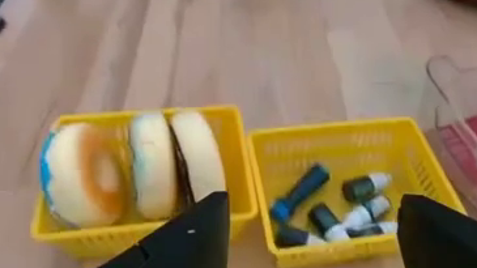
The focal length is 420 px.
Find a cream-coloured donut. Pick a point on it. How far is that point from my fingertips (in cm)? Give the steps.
Where the fingertips would meet: pixel (312, 209), depth ≈ 10.9 cm
Cream-coloured donut: pixel (81, 179), depth ≈ 28.9 cm
Ahead = object depth - fingertip depth = 28.9 - 10.9 = 18.0 cm
Right of the fingertips ≈ -14.1 cm
Down from the fingertips ≈ 1.1 cm
Distance = sqrt(ahead^2 + right^2 + down^2) = sqrt(18.0^2 + (-14.1)^2 + 1.1^2) = 22.9 cm
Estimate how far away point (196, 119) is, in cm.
32.6
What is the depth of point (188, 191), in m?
0.32
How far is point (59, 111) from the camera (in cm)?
42.4
